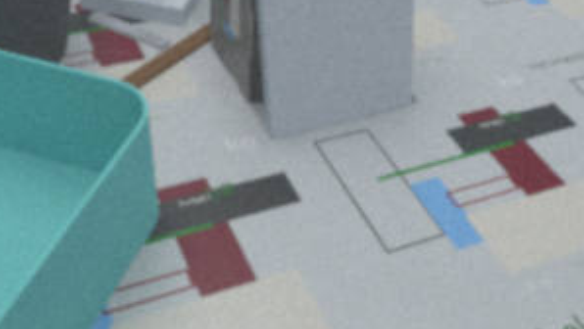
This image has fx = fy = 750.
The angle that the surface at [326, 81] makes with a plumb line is 15°.
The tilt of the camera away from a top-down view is 47°.
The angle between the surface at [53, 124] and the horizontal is 90°.
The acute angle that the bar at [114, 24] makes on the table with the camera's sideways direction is 30°.
